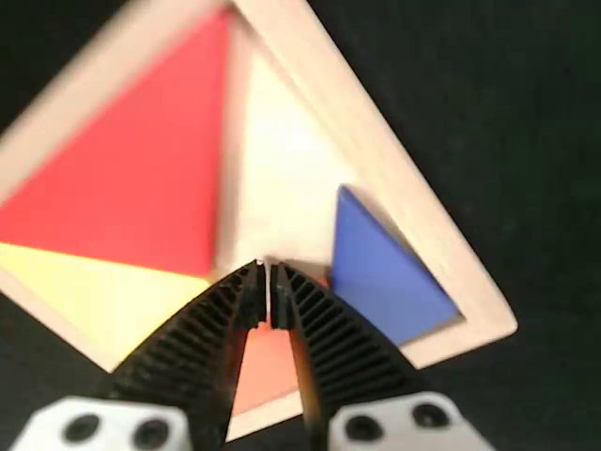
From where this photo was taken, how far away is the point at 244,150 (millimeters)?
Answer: 113 millimetres
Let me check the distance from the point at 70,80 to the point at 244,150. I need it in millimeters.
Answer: 45 millimetres
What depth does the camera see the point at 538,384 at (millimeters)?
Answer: 147 millimetres
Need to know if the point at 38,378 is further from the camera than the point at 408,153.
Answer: Yes
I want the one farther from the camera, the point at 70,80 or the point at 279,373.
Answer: The point at 279,373
